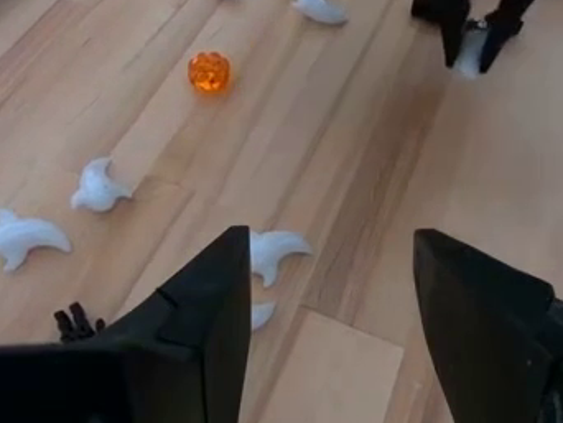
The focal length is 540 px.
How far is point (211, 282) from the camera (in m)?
0.08
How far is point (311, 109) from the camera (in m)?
0.28
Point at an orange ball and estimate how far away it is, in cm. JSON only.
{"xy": [209, 66], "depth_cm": 28.4}
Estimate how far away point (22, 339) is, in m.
0.21
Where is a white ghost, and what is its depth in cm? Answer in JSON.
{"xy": [320, 10], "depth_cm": 31.7}
